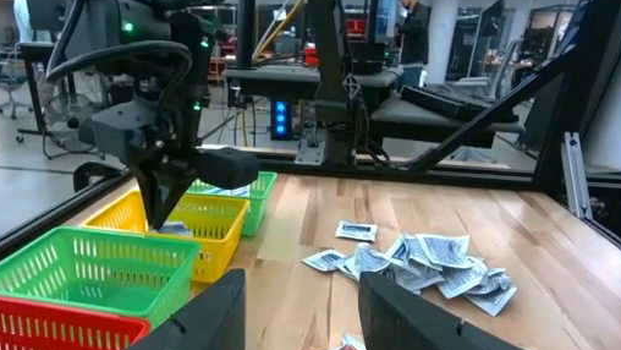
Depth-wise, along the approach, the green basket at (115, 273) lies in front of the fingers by 10.0 inches.
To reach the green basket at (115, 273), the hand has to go left.
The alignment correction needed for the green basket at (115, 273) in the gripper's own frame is 6.5 inches left and 5.2 inches down.
